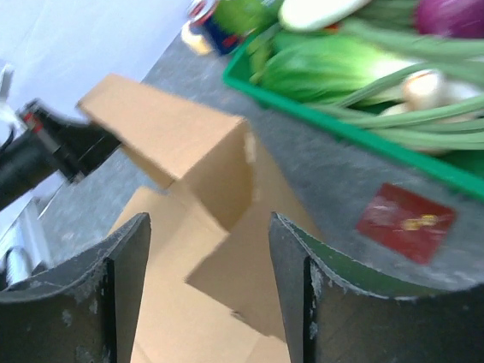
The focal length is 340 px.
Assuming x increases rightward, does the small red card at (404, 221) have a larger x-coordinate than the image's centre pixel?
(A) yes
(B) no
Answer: (A) yes
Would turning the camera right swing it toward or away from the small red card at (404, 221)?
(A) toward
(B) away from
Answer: (A) toward
